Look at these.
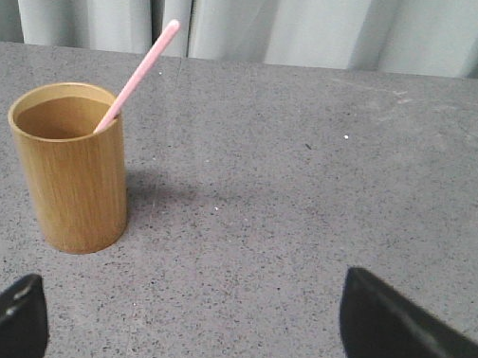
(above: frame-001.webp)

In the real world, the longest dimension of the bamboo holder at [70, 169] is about 14.8 centimeters.
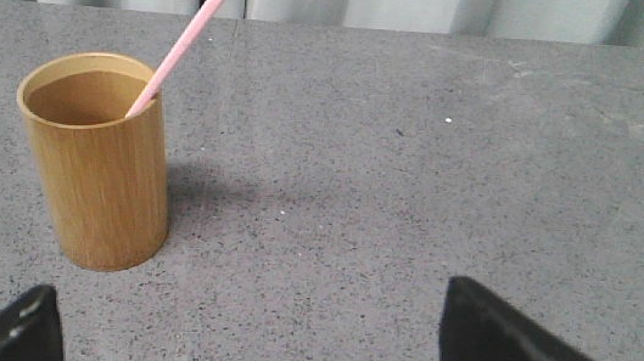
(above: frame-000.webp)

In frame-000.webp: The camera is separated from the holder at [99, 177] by 35.3 centimeters.
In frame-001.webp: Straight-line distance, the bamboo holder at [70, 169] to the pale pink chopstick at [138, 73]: 8.8 centimeters.
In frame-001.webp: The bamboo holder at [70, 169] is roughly 7.7 centimeters across.
